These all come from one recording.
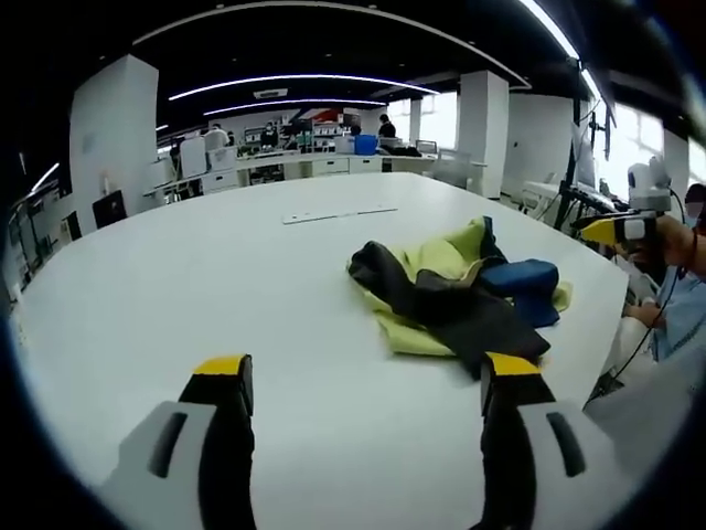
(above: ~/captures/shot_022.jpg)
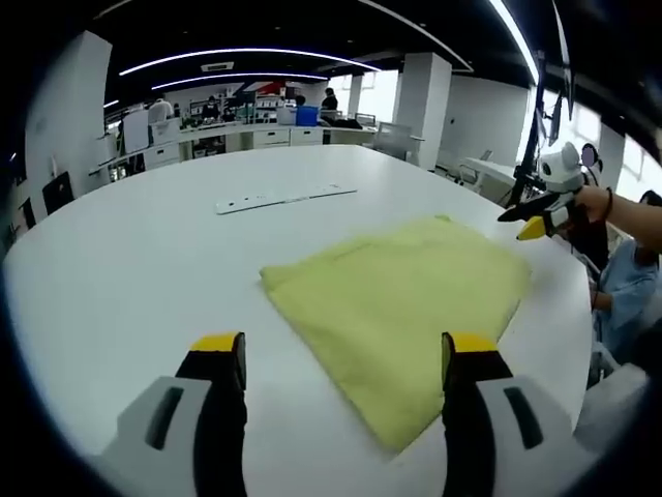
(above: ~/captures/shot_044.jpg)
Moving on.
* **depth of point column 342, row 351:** 16 cm.
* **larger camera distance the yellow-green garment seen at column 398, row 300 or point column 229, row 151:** Point column 229, row 151.
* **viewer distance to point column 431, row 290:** 23 cm.
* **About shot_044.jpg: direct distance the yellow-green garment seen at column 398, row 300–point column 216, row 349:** 18 cm.
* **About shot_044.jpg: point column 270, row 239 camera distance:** 29 cm.
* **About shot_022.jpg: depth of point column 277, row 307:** 27 cm.
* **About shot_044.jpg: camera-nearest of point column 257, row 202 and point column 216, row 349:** Point column 216, row 349.
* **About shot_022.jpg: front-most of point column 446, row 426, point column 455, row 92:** Point column 446, row 426.
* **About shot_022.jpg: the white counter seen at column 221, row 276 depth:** 32 cm.
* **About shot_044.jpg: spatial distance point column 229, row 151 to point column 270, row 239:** 467 cm.
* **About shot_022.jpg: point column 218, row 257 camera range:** 38 cm.
